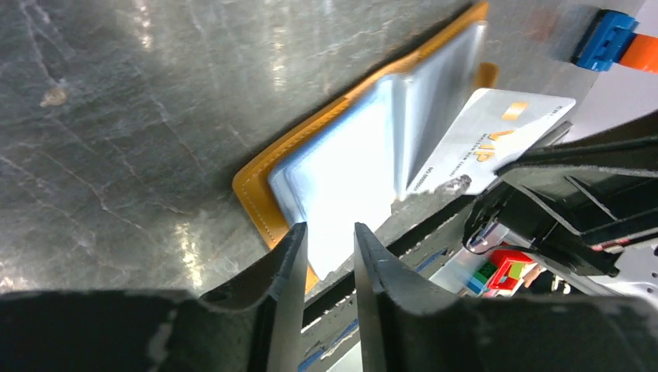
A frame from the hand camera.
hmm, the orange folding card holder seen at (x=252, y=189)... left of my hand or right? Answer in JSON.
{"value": "left"}
